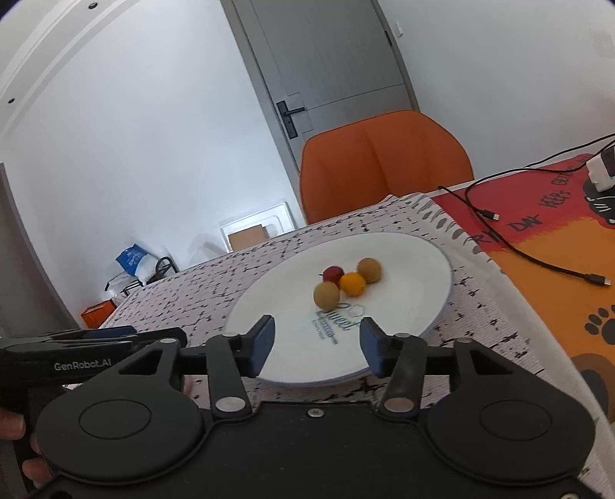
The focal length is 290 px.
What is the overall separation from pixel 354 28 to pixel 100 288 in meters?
2.766

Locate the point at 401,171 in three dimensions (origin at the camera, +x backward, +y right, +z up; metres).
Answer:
(-0.749, 0.237, 0.228)

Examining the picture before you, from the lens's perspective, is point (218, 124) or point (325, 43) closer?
point (325, 43)

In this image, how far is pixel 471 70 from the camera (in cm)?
80.6

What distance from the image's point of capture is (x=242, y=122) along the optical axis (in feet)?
5.059

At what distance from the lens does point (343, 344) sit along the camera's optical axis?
0.227 metres

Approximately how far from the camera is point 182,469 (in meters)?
0.035

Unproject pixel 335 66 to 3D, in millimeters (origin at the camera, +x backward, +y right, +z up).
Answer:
(-1395, 114, 1069)

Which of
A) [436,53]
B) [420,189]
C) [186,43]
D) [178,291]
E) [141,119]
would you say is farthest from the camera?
[141,119]

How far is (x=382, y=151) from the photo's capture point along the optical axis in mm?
754

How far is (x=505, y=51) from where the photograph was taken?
0.559 metres

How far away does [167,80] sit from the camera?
1.404 metres

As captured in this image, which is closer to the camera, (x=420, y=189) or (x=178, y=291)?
(x=178, y=291)

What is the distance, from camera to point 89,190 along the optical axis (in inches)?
65.69

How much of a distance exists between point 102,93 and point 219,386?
2312 mm

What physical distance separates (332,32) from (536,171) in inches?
58.08

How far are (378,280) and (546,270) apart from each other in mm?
177
